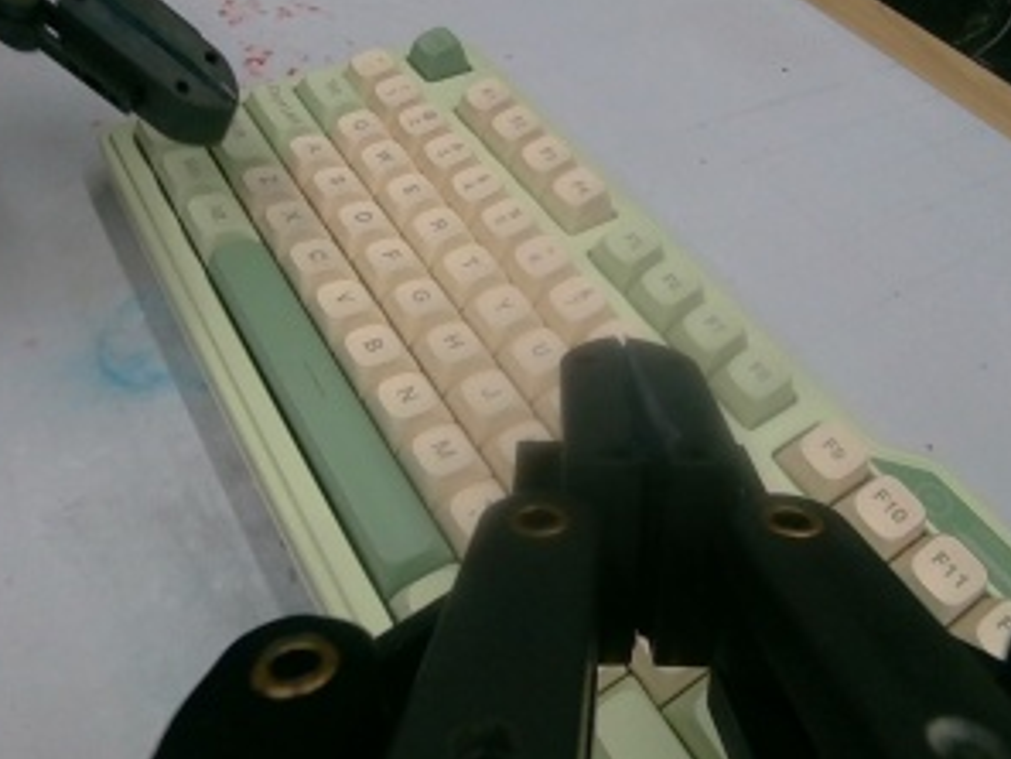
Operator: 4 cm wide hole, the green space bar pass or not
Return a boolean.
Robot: True
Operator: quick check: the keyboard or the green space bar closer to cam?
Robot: The green space bar
